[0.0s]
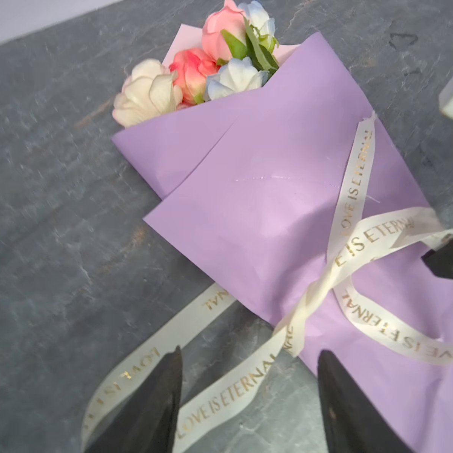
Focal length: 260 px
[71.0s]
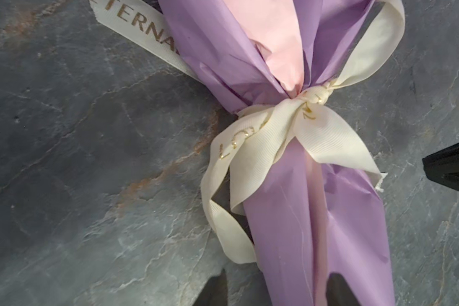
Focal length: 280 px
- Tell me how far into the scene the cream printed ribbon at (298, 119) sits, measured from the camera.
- 15.6 centimeters.
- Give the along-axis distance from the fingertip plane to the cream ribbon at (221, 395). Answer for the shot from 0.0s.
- 7.4 centimeters.
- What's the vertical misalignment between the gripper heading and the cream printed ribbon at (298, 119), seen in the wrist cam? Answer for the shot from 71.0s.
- Up by 2.4 centimeters.
